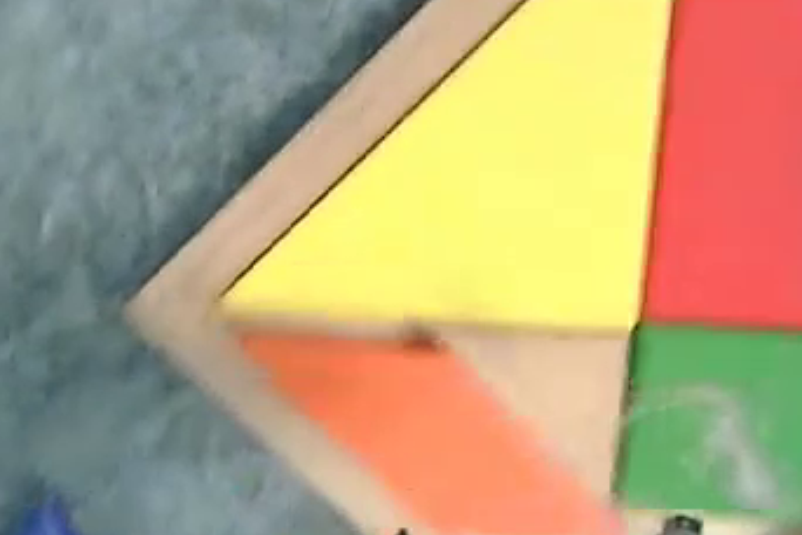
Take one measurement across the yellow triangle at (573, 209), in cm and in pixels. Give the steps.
Real size ≈ 4.3 cm
Opposite edges: (447, 78), (644, 282)
Size in the image = √((644 − 447)² + (282 − 78)²) = 284 px
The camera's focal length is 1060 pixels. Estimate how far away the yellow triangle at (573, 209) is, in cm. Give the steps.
Depth = focal length × real size ÷ size in the image = 1060 × 4.3 ÷ 284 = 16.0 cm
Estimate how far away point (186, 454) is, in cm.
19.6
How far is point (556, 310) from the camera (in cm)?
16.9
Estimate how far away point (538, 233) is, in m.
0.165
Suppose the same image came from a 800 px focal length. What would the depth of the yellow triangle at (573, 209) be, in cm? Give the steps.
Depth = focal length × real size ÷ size in the image = 800 × 4.3 ÷ 284 = 12.1 cm
